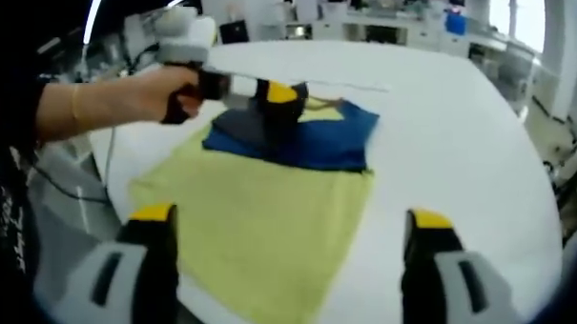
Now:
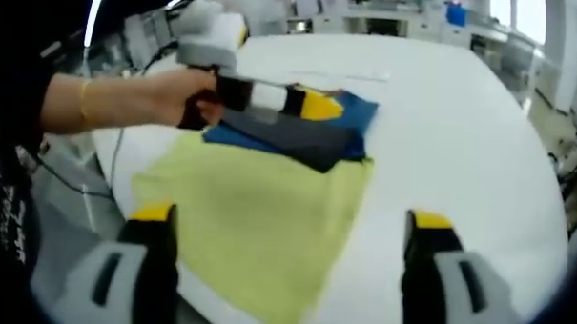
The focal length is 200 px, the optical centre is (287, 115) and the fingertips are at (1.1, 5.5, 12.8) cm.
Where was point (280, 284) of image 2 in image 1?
[282, 290]
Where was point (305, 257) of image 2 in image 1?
[307, 265]
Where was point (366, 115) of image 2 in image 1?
[367, 126]
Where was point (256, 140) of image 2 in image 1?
[256, 149]
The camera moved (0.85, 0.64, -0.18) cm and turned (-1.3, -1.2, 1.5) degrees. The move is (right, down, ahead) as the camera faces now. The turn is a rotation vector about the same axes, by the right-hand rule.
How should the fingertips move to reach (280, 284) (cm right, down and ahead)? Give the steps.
Match in image 1: (282, 290)
Lens distortion: too large to triangulate
Depth ≈ 14.2 cm
Right of the camera ≈ -0.6 cm
Down from the camera ≈ 16.4 cm
From the fingertips = (right, down, depth) − fingertips = (-0.6, 16.4, 14.2) − (1.1, 5.5, 12.8) = (-1.7, 10.9, 1.4) cm
Between the fingers? no
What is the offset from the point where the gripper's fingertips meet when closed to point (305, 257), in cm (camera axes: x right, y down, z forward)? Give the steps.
Match in image 1: (307, 265)
Lens distortion: large, but it mostly cancels out here
Corrected for the turn = (307, 265) rotated by (1.3, 1.2, -1.5) degrees = (315, 258)
Disparity in x = 315 − 305 = 10 px
Pixels from centre = 315 − 287 = 28 px
Depth = (focal length × move right − pixels from centre × move ahead) / disparity = (200 × 0.85 − 28 × (-0.18)) / 10 = (170 − (-5.04)) / 10 = 175.04 / 10 = 17.5 cm
Right of the camera ≈ 1.9 cm
Down from the camera ≈ 15.3 cm
From the fingertips = (right, down, depth) − fingertips = (1.9, 15.3, 17.5) − (1.1, 5.5, 12.8) = (0.8, 9.8, 4.7) cm
Between the fingers? no
